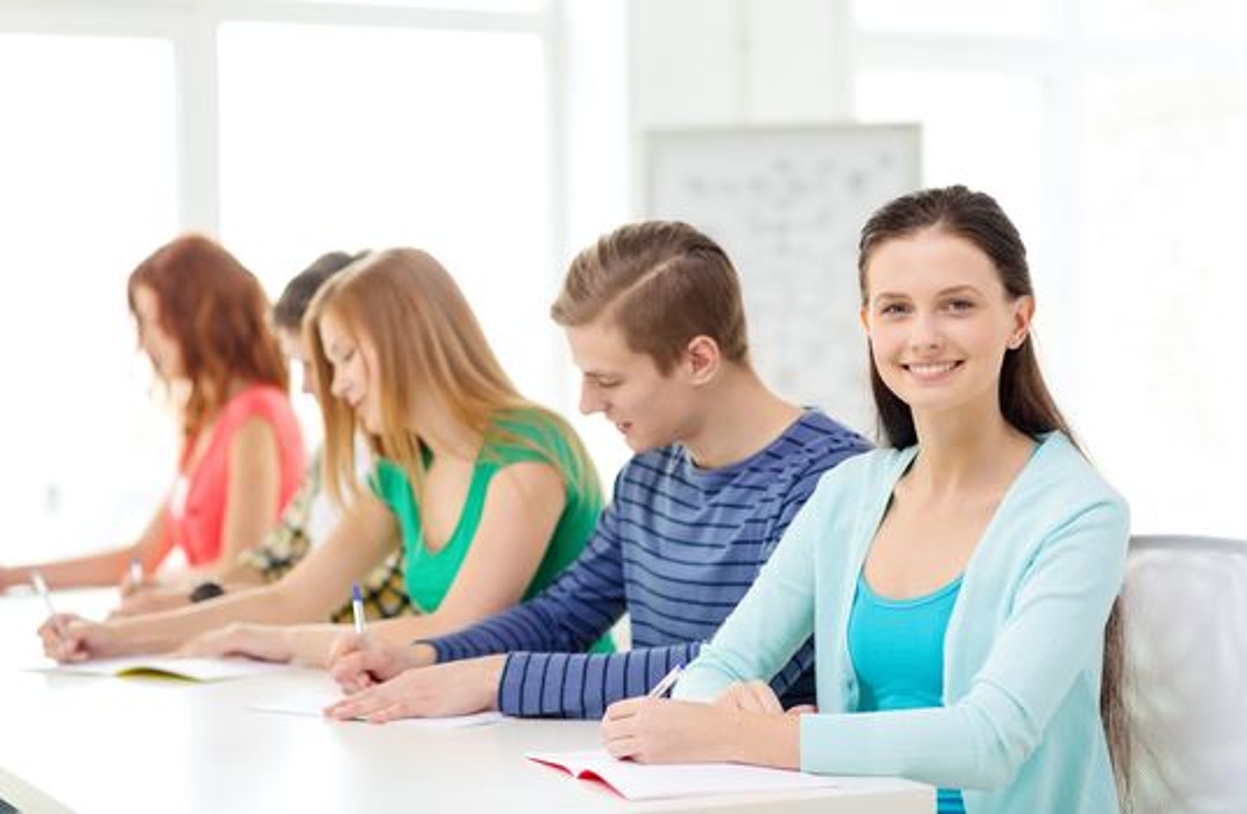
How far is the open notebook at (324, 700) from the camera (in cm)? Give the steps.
Edge pixels: (256, 703), (504, 718)
True size ≈ 29.9 cm
Apparent size = sqrt((504 - 256)^2 + (718 - 703)^2) = 248 px
Focal length ≈ 2020 px
Distance from the camera = focal length * true size / apparent size = 2020 * 29.9 / 248 = 243.5 cm
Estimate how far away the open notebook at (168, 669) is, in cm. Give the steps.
Edge pixels: (24, 669), (280, 669)
True size ≈ 36.4 cm
Apparent size = 280 - 24 = 256 px
Distance from the camera = focal length * true size / apparent size = 2020 * 36.4 / 256 = 287.2 cm
